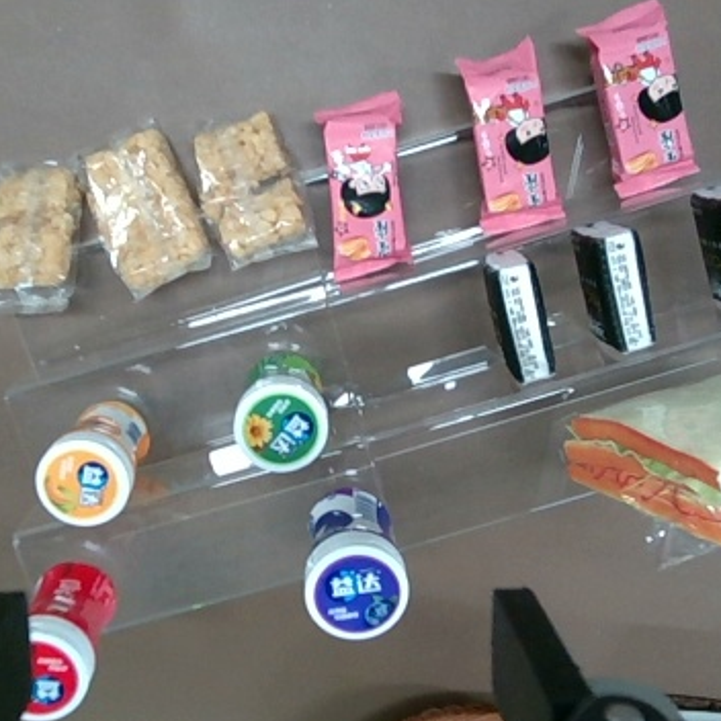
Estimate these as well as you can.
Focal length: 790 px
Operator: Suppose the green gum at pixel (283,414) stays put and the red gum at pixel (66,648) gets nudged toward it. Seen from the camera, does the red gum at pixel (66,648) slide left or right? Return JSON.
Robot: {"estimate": "right"}
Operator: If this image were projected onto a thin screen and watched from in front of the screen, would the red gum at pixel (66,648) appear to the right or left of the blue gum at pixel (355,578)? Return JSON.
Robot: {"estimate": "left"}
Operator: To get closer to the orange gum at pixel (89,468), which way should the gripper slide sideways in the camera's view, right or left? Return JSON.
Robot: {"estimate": "left"}
